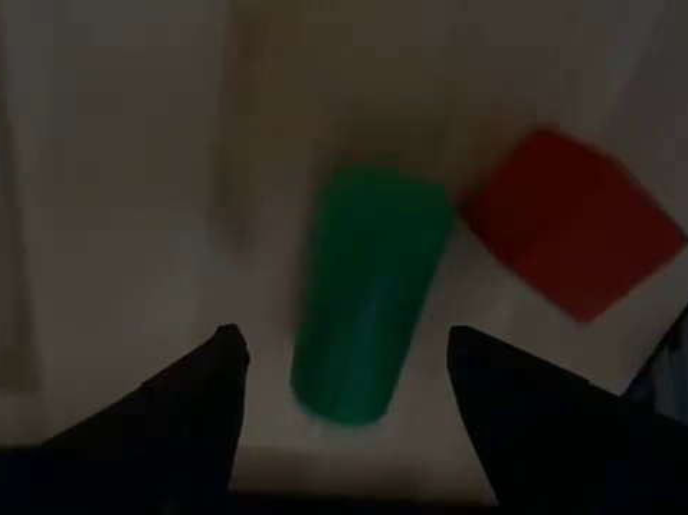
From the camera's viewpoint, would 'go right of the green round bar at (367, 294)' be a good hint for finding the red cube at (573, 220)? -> yes
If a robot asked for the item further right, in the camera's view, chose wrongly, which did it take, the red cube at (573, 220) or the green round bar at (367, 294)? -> the green round bar
